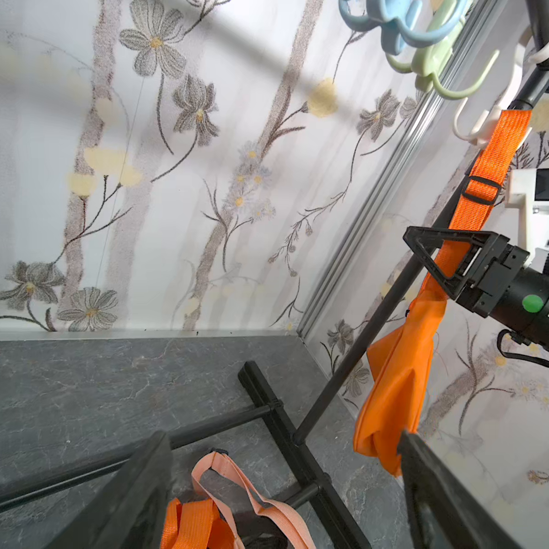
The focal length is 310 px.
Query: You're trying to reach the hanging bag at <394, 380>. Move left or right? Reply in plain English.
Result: The hanging bag at <394, 380> lies to the gripper's right.
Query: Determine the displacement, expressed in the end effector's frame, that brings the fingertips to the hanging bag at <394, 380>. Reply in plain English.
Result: In the gripper's own frame, the offset from the fingertips to the hanging bag at <394, 380> is 11.7 centimeters to the right, 15.9 centimeters down and 18.3 centimeters forward.
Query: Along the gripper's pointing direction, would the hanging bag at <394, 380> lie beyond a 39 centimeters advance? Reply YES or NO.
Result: NO.
